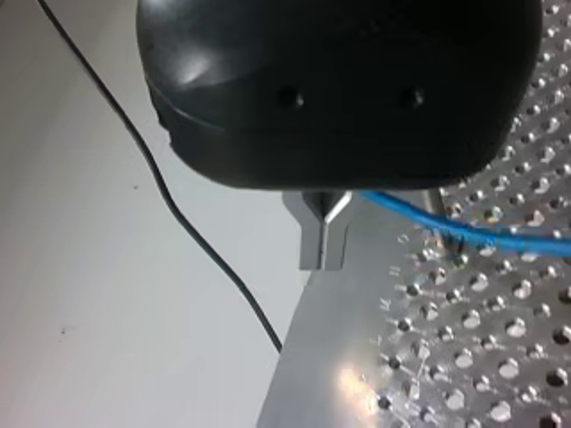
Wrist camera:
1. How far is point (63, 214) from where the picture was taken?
1.48 m
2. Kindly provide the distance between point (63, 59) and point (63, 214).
0.69 m
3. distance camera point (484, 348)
0.26 m
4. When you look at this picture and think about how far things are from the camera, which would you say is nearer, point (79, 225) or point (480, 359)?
point (480, 359)
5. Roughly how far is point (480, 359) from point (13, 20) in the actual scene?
2.41 m
